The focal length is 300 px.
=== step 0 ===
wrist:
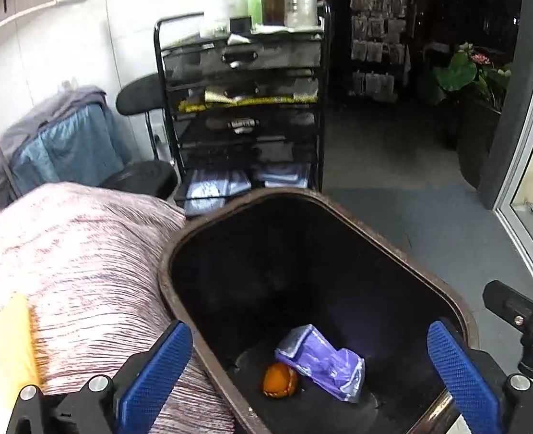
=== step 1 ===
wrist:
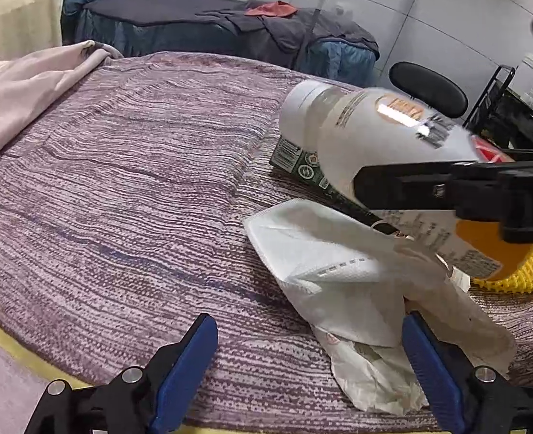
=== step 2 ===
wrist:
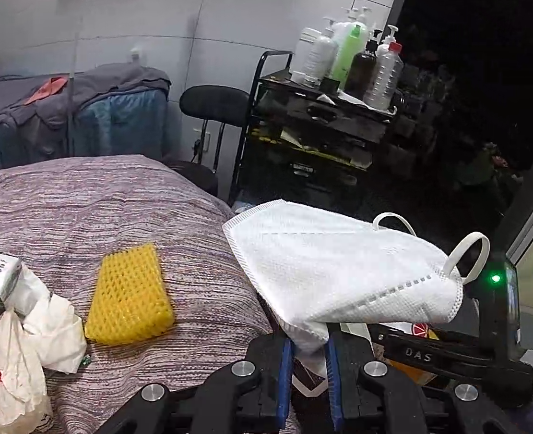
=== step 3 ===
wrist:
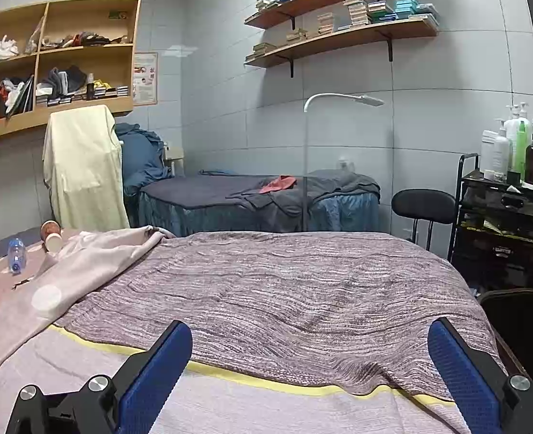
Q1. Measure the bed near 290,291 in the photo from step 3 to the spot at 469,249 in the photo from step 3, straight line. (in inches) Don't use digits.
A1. Twenty-six inches

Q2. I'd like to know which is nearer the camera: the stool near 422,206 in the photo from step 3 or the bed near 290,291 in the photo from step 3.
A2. The bed

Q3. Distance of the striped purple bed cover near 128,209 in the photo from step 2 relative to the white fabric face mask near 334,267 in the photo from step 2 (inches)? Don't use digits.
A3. Eleven inches

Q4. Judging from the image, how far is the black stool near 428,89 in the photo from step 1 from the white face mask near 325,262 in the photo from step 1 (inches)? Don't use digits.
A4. Forty-one inches

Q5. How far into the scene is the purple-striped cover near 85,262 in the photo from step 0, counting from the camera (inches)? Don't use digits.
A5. Nine inches

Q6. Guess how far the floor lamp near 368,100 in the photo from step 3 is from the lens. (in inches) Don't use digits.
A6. Forty-seven inches

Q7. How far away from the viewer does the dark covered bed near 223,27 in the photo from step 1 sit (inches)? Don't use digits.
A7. Twenty-seven inches

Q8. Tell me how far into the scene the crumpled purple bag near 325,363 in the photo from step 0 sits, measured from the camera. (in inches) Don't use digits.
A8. Sixteen inches

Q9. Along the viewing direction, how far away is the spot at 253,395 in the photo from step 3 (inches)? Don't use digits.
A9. Nine inches

